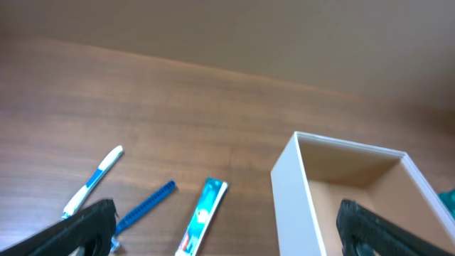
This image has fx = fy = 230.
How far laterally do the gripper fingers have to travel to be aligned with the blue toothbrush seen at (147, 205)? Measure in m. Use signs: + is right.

-0.106

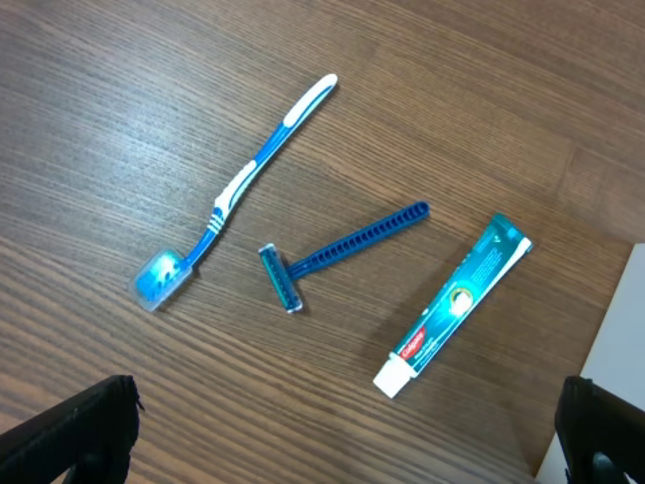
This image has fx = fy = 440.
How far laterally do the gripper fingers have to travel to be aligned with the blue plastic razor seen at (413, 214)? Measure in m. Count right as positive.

0.042

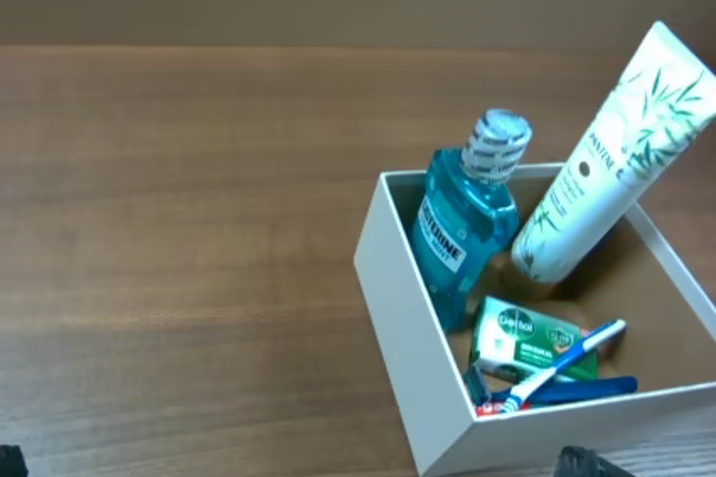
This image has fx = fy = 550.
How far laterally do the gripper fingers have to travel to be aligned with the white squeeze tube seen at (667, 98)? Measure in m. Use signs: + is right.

0.218

